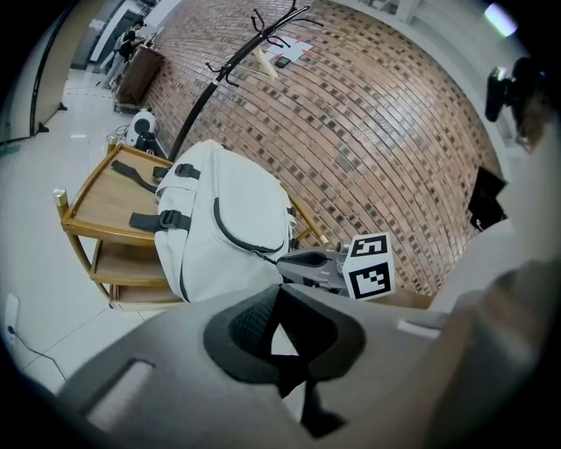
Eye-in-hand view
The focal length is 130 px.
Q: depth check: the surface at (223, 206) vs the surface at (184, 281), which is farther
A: The surface at (223, 206)
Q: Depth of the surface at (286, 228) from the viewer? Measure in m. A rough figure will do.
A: About 0.42 m
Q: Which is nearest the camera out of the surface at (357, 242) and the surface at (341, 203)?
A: The surface at (357, 242)
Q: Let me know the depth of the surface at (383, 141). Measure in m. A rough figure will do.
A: About 0.59 m
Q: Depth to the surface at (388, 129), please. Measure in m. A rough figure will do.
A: About 0.56 m
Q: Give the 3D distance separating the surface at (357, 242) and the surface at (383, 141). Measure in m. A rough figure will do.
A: About 0.80 m
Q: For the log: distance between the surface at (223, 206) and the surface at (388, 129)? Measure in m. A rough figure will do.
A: About 0.97 m
